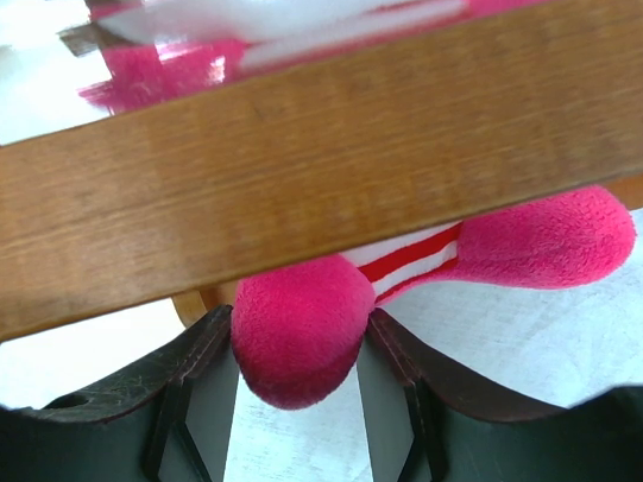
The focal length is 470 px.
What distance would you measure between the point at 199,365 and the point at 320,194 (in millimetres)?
65

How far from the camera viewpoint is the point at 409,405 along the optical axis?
79 millimetres

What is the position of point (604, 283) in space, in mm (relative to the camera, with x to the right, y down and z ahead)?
(132, 20, 223)

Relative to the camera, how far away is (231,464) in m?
0.221

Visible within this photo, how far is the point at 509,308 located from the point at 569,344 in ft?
0.119

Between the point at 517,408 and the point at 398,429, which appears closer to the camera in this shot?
the point at 517,408

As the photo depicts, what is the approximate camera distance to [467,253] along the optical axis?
13.8cm

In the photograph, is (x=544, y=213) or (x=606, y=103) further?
(x=544, y=213)

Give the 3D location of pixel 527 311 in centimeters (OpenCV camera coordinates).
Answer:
(9.6, 3.3, 22.1)

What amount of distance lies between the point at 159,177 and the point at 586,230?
11.2cm

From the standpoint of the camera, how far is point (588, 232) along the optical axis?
12.1cm

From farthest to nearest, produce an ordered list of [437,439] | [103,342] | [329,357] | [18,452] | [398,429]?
[103,342] > [329,357] > [398,429] > [437,439] > [18,452]

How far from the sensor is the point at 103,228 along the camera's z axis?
0.045 metres

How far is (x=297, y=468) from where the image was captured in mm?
223

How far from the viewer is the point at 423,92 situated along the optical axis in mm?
47

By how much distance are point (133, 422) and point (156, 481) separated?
0.015 m

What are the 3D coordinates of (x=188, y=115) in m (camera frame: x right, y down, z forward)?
(-0.013, -0.012, 0.045)

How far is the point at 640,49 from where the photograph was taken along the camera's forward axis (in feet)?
0.158

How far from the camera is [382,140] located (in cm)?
4.7

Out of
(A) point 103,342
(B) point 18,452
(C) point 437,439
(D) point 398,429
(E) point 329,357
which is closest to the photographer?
(B) point 18,452

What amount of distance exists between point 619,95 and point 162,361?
8.7 cm

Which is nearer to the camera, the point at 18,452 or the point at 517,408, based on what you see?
the point at 18,452
